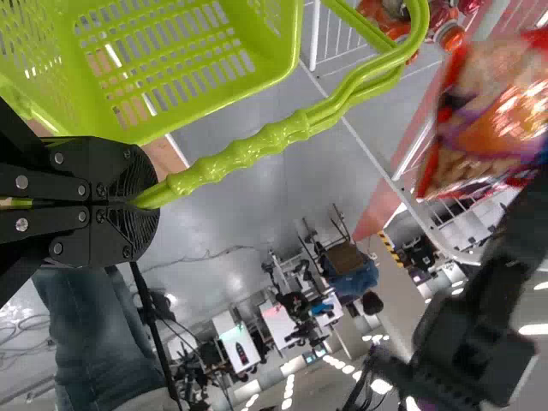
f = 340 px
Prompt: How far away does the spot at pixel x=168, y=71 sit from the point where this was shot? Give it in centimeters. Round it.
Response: The spot at pixel x=168, y=71 is at a depth of 35 centimeters.

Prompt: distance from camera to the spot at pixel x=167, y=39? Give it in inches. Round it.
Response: The spot at pixel x=167, y=39 sits 14 inches from the camera.

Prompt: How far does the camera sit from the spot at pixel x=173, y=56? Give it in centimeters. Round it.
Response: The range from the camera to the spot at pixel x=173, y=56 is 35 centimeters.

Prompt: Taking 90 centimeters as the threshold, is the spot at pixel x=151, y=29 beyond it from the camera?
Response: no

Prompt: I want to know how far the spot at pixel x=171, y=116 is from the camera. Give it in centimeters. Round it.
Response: Looking through the camera, the spot at pixel x=171, y=116 is about 33 centimeters away.

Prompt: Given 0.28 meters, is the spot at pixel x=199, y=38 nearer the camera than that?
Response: no

